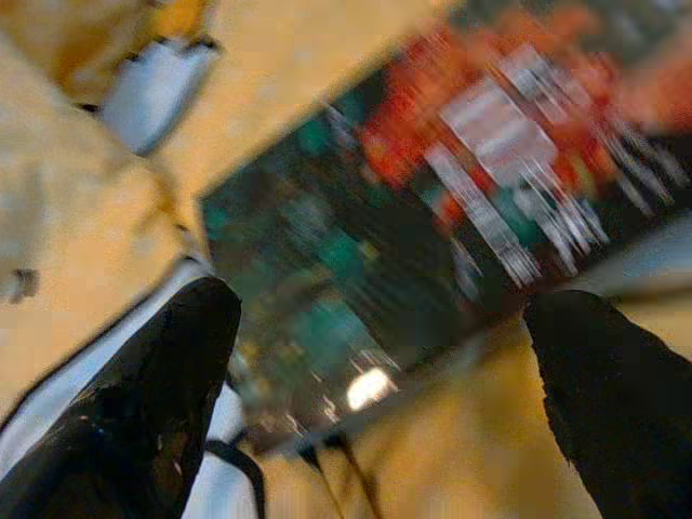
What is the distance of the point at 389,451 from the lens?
0.520 ft

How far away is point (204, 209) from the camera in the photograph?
228 millimetres

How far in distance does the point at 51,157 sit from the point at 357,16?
0.659 feet

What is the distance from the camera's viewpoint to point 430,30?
20.1 cm

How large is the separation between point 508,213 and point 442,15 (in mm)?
109

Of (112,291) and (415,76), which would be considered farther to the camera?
(112,291)

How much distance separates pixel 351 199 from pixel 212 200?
82 millimetres

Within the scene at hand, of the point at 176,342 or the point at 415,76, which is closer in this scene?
the point at 176,342

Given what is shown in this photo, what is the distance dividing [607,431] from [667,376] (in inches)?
0.52

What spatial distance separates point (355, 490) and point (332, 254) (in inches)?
3.50

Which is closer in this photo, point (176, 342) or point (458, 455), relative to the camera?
point (176, 342)

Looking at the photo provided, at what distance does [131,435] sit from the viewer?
6.0cm

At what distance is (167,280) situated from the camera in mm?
226

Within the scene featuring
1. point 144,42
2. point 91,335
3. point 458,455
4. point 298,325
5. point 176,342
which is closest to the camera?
point 176,342

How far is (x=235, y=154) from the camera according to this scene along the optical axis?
9.35 inches

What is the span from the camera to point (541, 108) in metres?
0.160

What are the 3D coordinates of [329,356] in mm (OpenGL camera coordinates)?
(-6, -38, -170)

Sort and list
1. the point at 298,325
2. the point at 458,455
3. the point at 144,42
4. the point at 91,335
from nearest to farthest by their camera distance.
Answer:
the point at 458,455 → the point at 298,325 → the point at 91,335 → the point at 144,42

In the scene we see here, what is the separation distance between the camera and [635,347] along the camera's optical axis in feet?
0.230

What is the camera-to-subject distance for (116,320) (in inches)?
9.12

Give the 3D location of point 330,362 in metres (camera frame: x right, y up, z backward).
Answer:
(-0.006, -0.040, -0.169)

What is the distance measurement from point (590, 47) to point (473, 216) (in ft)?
0.247

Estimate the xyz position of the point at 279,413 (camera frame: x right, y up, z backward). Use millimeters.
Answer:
(-26, -61, -172)
